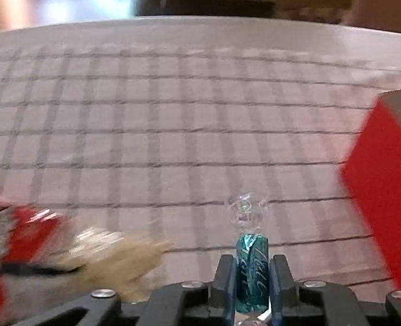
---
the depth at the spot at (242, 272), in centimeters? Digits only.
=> 13.0
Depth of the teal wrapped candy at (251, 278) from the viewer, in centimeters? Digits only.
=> 12.8
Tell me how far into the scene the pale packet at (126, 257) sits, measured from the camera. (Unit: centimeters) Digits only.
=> 28.2
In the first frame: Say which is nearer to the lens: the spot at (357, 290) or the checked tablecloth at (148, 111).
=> spot at (357, 290)
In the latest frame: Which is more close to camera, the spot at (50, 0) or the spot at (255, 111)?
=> spot at (255, 111)
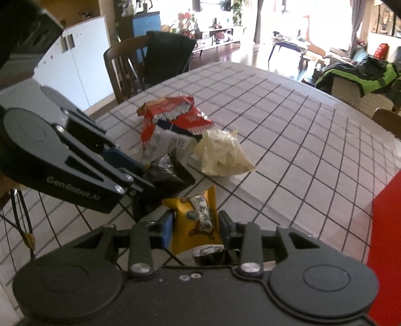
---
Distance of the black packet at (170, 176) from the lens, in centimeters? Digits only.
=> 16.3
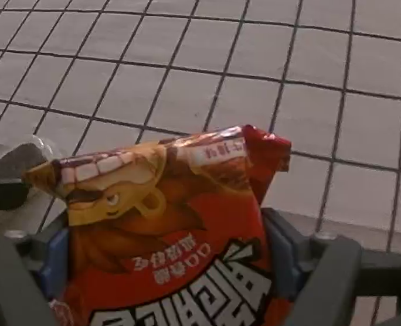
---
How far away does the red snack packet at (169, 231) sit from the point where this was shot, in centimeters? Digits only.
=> 11.9
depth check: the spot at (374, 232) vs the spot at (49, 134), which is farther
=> spot at (49, 134)
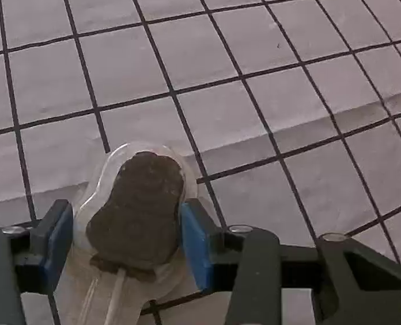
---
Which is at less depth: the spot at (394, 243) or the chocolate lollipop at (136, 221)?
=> chocolate lollipop at (136, 221)
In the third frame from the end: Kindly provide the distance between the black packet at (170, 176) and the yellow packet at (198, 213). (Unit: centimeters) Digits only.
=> 4.6
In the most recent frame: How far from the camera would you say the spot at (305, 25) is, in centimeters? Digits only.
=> 24.5
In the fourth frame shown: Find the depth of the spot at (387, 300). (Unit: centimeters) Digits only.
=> 7.2
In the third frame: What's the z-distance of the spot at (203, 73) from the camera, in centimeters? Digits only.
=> 28.0
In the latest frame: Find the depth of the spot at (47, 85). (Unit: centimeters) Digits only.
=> 19.8
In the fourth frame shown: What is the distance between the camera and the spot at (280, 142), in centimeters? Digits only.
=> 20.7
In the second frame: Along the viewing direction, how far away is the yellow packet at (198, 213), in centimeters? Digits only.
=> 13.4
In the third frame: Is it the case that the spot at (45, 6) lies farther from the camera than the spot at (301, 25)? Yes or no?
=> Yes
